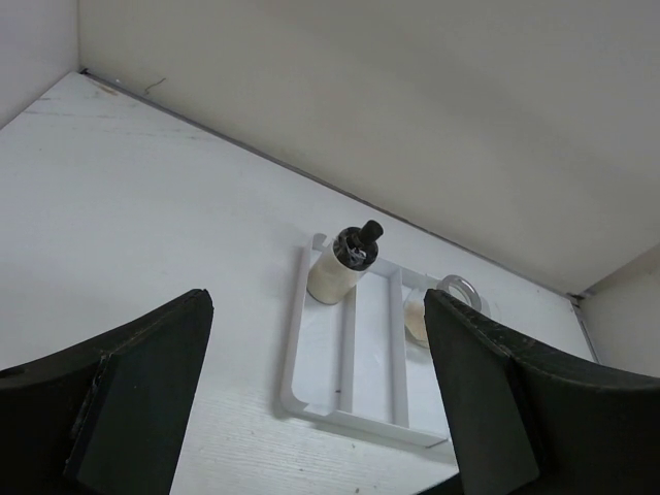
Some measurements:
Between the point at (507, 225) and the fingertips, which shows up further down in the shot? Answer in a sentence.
The fingertips are further down in the shot.
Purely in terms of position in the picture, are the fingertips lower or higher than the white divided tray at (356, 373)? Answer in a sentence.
In the picture, the fingertips appear higher than the white divided tray at (356, 373).
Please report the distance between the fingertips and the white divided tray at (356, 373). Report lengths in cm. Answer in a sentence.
From the end effector fingertips to the white divided tray at (356, 373) it is 41.3 cm.
